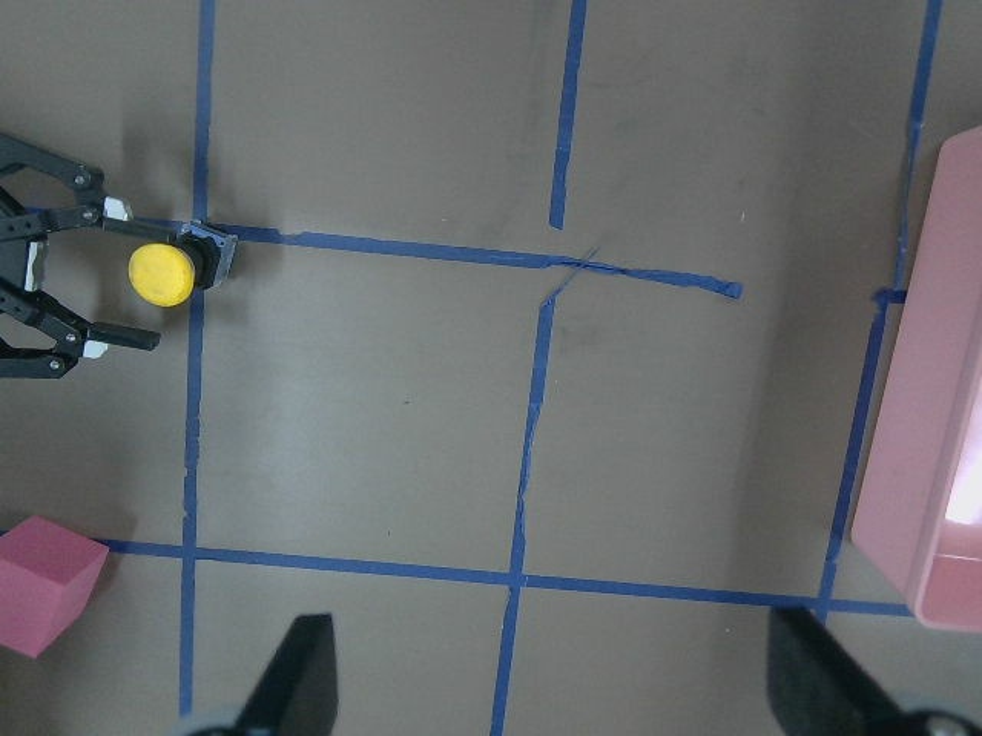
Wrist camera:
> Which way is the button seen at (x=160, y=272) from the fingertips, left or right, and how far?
0.210 m left to line up with the button seen at (x=160, y=272).
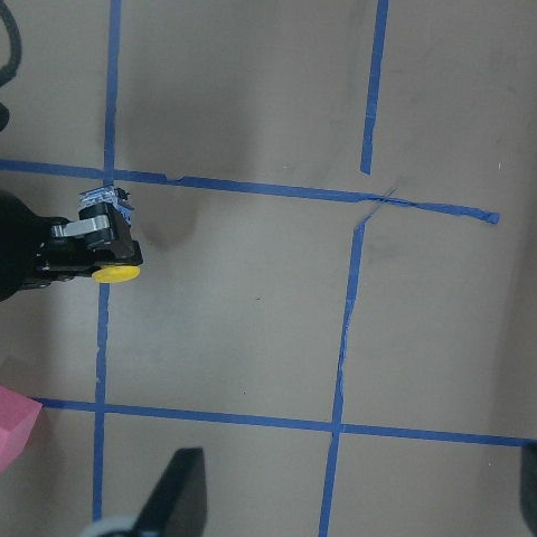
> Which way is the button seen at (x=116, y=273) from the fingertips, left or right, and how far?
0.179 m left to line up with the button seen at (x=116, y=273).
